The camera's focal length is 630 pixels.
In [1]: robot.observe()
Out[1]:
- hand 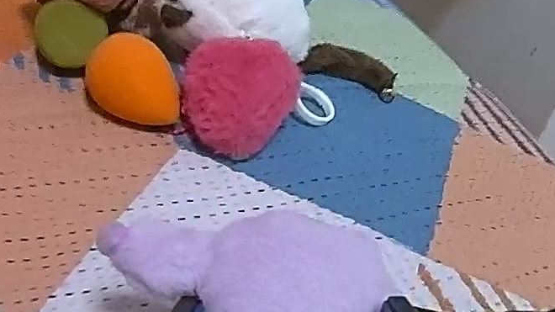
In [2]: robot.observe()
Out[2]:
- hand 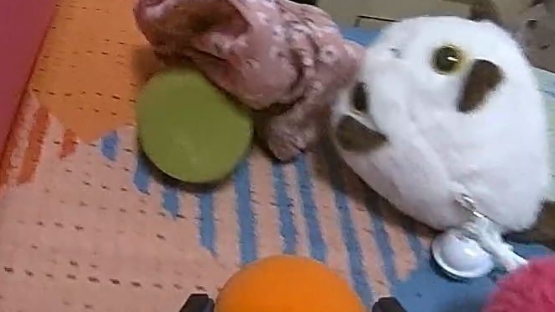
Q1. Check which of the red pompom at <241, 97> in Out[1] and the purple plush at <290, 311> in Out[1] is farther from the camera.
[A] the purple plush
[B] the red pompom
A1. [B]

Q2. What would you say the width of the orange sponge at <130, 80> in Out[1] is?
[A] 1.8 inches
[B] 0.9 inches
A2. [A]

